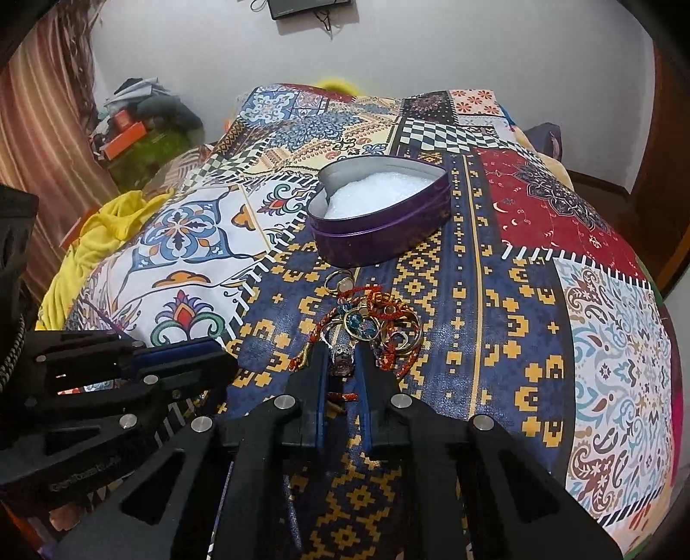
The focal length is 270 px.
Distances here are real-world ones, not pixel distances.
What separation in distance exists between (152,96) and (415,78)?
1.526 m

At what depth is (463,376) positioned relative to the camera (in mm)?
102

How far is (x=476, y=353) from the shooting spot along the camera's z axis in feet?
0.347

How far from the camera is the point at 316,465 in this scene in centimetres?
8.8

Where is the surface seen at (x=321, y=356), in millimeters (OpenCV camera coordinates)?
(-6, 29, 105)

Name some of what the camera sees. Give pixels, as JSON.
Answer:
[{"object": "small silver ring", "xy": [342, 355]}]

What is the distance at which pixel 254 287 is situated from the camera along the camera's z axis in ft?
0.548

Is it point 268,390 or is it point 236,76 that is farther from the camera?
point 236,76

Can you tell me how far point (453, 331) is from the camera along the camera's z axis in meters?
0.117

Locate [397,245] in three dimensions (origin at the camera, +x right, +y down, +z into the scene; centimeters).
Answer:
(3.7, -2.4, 15.6)

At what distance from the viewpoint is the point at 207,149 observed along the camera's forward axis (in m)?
0.876

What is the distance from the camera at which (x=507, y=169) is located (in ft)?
0.656

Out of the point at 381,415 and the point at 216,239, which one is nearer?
the point at 381,415

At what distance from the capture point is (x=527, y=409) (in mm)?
81

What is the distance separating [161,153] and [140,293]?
1630mm

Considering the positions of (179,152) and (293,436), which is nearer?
(293,436)

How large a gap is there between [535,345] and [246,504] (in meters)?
0.127

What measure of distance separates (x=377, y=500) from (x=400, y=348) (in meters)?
0.070
